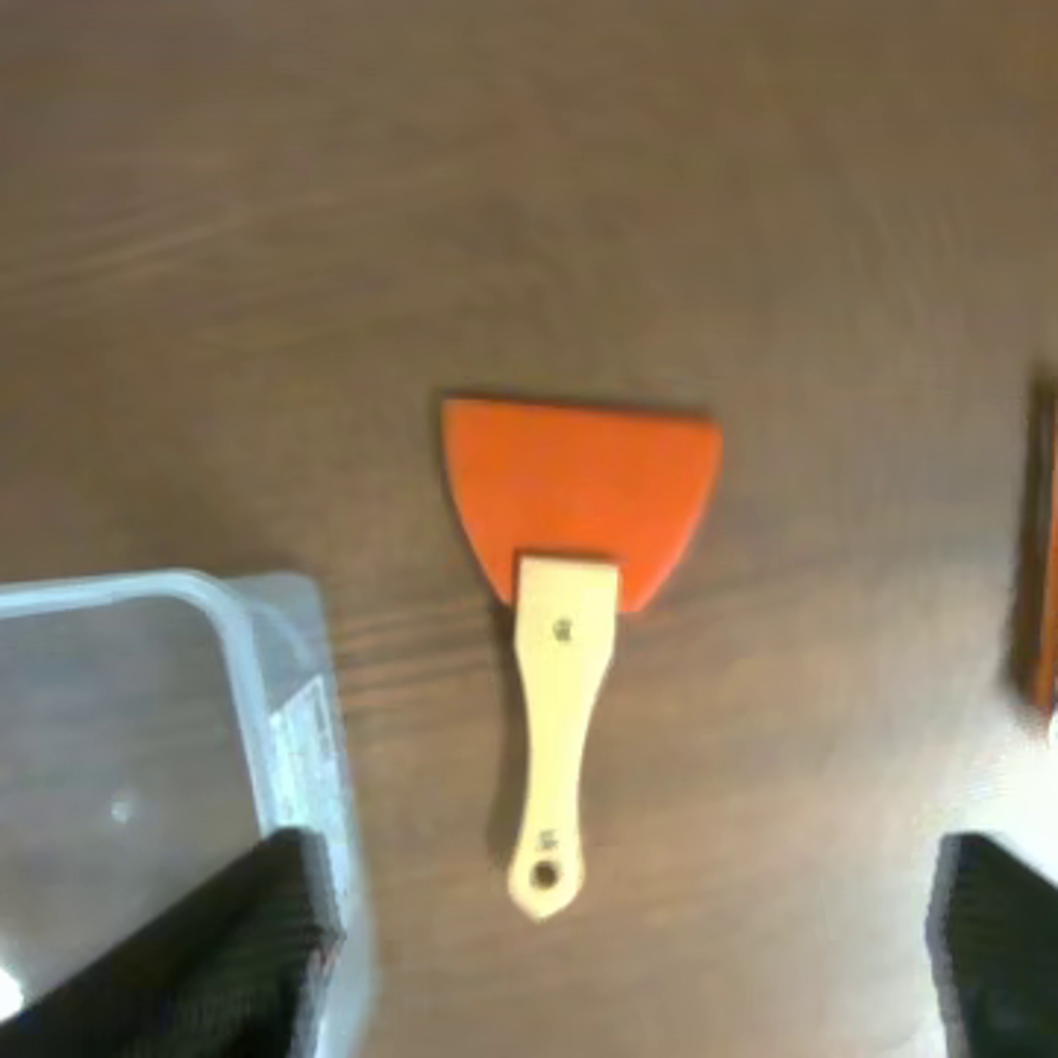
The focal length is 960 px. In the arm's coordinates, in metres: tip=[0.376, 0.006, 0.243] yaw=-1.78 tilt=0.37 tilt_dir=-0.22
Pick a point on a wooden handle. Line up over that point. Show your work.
Wooden handle: at (565, 589)
Spot straight below the gripper: (619, 587)
Offset right in the picture: about -0.019 m
Offset up in the picture: about -0.001 m
Picture right, in the arm's axes = (cos(yaw), sin(yaw)) = (cos(-1.78), sin(-1.78)) = (-0.208, -0.978)
Picture up, in the arm's axes = (-sin(yaw), cos(yaw)) = (0.978, -0.208)
Move = offset right * picture right + offset up * picture up = -0.019 * (-0.208, -0.978) + (-0.001) * (0.978, -0.208) = (0.003, 0.019) m
Goal = tip + move = (0.376, 0.006) + (0.003, 0.019) = (0.379, 0.025) m
Length of the move = sqrt(0.003^2 + 0.019^2) = 0.019 m
Lined up before the move (within 0.02 m)? 0.019 < 0.02, so yes
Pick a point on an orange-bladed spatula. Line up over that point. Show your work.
Orange-bladed spatula: at (580, 480)
Spot straight below the gripper: (619, 587)
Offset right in the picture: about -0.014 m
Offset up in the picture: about 0.038 m
Picture right, in the arm's axes = (cos(yaw), sin(yaw)) = (cos(-1.78), sin(-1.78)) = (-0.208, -0.978)
Picture up, in the arm's axes = (-sin(yaw), cos(yaw)) = (0.978, -0.208)
Move = offset right * picture right + offset up * picture up = -0.014 * (-0.208, -0.978) + 0.038 * (0.978, -0.208) = (0.040, 0.006) m
Goal = tip + move = (0.376, 0.006) + (0.040, 0.006) = (0.416, 0.012) m
Length of the move = sqrt(0.040^2 + 0.006^2) = 0.040 m
Lined up before the move (within 0.02 m)? 0.040 >= 0.02, so no
